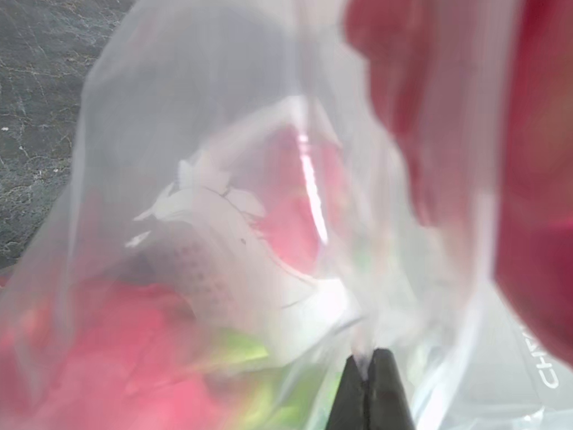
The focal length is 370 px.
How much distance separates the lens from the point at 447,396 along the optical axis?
0.336 feet

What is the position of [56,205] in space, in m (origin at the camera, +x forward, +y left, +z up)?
(0.305, 0.155, 0.009)

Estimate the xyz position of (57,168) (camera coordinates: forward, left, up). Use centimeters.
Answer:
(31.4, 16.1, 3.5)

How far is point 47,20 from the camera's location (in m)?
0.340

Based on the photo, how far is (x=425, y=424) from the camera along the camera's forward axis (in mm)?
101

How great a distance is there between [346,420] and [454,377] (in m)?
0.043

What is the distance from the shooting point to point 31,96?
12.37 inches

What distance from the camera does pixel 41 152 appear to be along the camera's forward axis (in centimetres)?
30.8

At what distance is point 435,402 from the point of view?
101 mm

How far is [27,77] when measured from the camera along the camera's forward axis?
1.035ft

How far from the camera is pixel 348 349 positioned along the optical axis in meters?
0.095

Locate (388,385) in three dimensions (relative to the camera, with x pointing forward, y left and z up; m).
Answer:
(0.081, -0.022, -0.033)

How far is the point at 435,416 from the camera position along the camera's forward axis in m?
0.102

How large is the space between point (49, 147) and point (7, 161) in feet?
0.092
